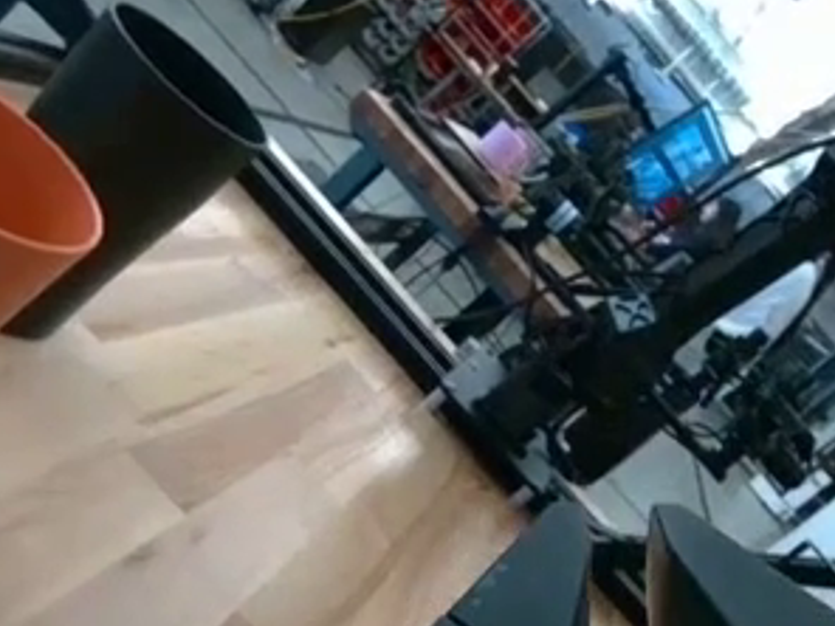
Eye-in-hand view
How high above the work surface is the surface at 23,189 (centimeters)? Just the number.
8.8
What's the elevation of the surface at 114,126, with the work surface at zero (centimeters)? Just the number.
10.3
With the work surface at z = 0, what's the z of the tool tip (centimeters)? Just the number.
20.1
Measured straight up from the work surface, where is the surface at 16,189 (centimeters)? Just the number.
8.6
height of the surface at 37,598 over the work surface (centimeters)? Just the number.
0.0
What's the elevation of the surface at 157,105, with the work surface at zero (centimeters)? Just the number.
12.1
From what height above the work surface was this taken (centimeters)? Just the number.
22.8
